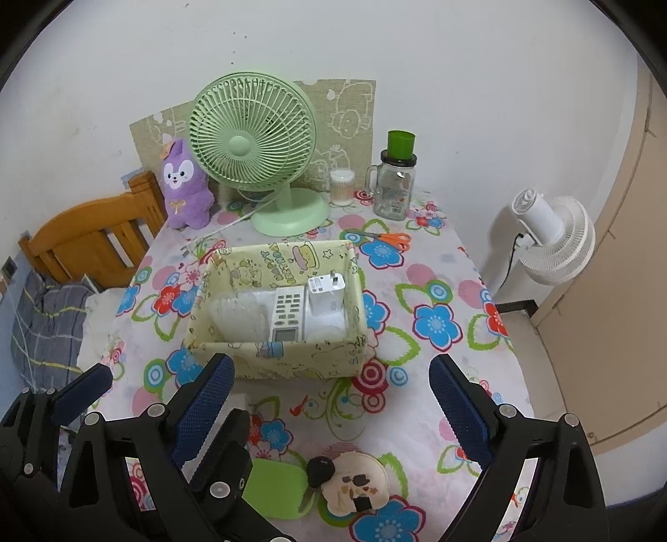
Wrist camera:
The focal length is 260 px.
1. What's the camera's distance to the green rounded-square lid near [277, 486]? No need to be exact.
22 cm.
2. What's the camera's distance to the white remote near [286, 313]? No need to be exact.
35 cm.
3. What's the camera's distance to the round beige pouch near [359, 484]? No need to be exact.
22 cm.
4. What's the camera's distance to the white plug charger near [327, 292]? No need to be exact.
33 cm.
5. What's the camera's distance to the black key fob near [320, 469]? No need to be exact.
23 cm.
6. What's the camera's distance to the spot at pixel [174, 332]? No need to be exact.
36 cm.
